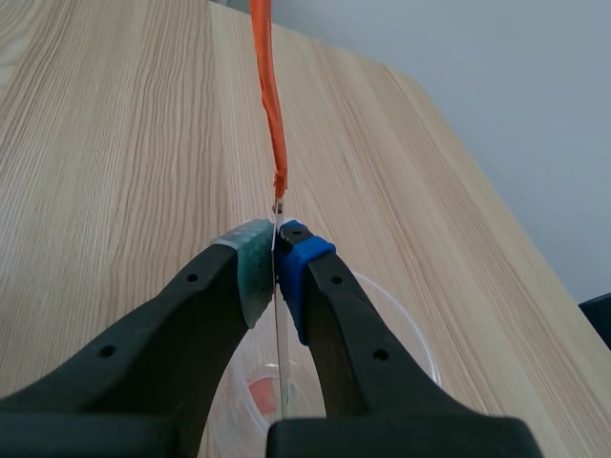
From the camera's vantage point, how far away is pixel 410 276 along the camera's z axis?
0.336 m

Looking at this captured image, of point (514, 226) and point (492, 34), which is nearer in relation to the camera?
point (514, 226)

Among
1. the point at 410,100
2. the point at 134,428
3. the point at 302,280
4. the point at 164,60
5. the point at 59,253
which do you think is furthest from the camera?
the point at 410,100

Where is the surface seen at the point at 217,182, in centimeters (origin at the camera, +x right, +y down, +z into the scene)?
(-7.9, -3.7, 31.3)

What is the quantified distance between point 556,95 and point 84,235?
878mm

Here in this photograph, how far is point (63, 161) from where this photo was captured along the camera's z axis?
0.262 meters

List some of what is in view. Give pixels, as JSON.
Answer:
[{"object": "thin plate", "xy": [282, 344]}, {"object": "tag", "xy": [269, 106]}]

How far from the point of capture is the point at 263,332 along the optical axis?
24.1cm

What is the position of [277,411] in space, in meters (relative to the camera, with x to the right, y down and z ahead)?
(-0.020, 0.105, 0.212)

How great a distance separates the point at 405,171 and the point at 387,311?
21.8 cm

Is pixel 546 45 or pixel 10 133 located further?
pixel 546 45

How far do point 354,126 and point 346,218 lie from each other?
6.99 inches

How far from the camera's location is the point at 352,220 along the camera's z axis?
35.4cm

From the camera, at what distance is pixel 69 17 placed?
0.376m

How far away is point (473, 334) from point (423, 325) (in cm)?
5.3

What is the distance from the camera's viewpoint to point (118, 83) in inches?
13.48

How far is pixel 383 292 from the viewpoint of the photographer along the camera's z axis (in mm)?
309

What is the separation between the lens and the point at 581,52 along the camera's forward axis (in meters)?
0.709
